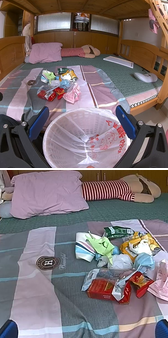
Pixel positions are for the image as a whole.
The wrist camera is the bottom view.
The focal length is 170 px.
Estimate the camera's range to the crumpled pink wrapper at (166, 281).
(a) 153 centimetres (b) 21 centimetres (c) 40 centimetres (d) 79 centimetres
(c)
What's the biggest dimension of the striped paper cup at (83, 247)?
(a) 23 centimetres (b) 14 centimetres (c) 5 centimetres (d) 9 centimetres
(d)
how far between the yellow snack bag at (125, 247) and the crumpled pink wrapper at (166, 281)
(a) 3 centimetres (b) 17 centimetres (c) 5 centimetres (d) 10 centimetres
(b)
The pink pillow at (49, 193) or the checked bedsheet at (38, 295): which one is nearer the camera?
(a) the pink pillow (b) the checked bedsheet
(b)
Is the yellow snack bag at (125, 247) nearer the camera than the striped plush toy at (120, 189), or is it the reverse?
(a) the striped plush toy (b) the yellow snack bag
(b)
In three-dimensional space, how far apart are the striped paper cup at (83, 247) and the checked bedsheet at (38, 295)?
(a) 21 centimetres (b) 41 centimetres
(a)
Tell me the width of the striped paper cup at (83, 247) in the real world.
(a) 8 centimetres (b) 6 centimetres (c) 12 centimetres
(b)
